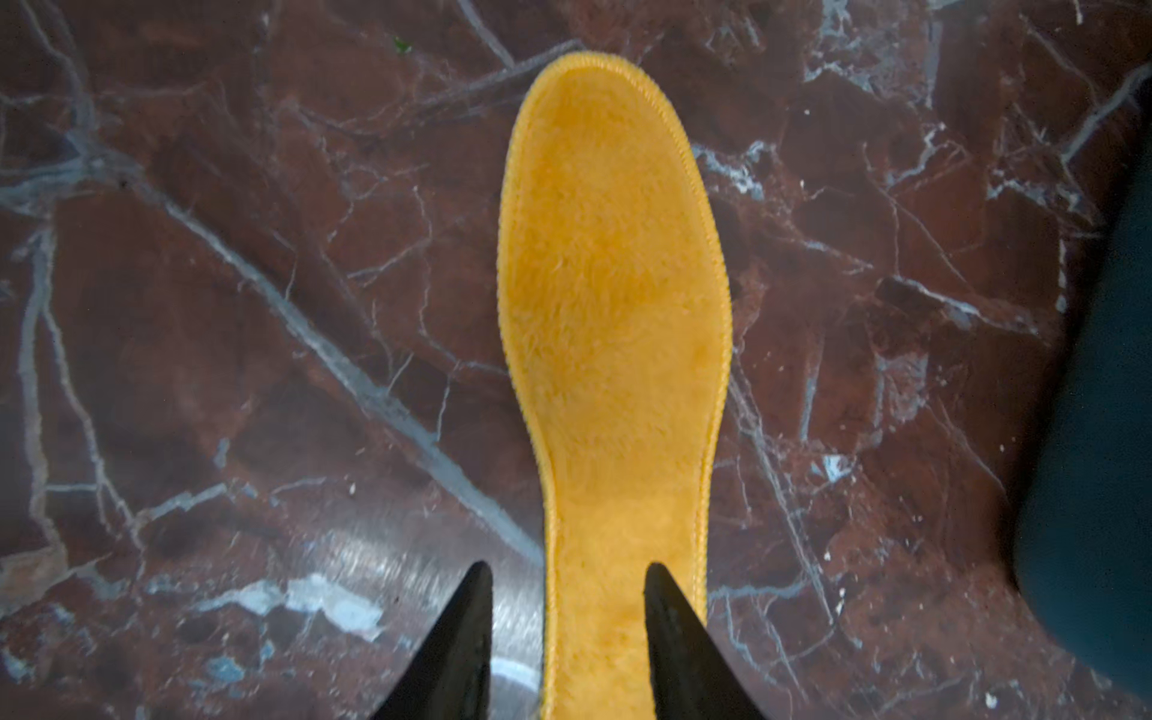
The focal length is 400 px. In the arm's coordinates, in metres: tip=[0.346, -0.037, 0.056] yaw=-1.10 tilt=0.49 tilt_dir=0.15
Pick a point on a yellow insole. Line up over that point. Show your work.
Yellow insole: pixel (614, 281)
Where the gripper would land: (554, 517)
Offset right in the image: about 0.019 m
Offset up in the image: about 0.073 m
Image right, in the arm's axes = (cos(yaw), sin(yaw)) = (cos(-1.10), sin(-1.10)) = (0.454, -0.891)
Image up, in the arm's axes = (-sin(yaw), cos(yaw)) = (0.891, 0.454)
Move = offset right * image right + offset up * image up = 0.019 * (0.454, -0.891) + 0.073 * (0.891, 0.454) = (0.074, 0.016) m
Target = tip + move = (0.346, -0.037) + (0.074, 0.016) = (0.420, -0.021) m
Distance to move = sqrt(0.074^2 + 0.016^2) = 0.076 m
Lined up before the move (within 0.02 m)? 0.076 >= 0.02, so no
